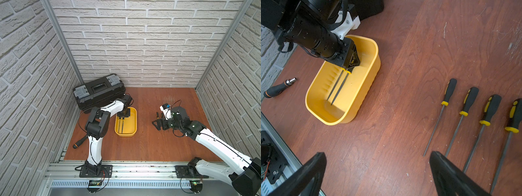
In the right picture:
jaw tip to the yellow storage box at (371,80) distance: 0.237 m
